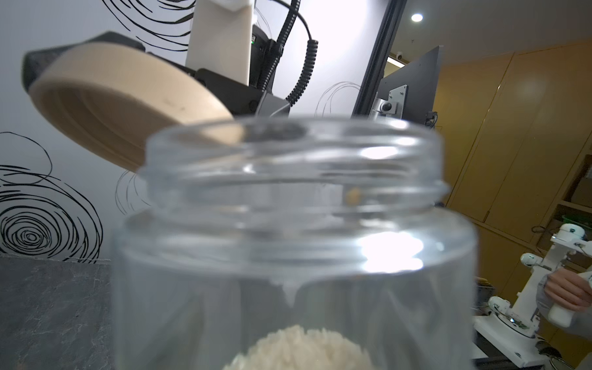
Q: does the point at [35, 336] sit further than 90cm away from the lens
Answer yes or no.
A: no
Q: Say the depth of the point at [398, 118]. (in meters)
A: The point at [398, 118] sits about 0.675m away.
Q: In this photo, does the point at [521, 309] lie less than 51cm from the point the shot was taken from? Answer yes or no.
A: no
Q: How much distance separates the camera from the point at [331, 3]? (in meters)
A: Roughly 0.598m from the viewpoint.
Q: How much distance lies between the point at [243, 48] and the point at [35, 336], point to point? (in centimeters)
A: Roughly 58.5cm.
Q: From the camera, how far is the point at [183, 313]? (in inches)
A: Roughly 3.9in.
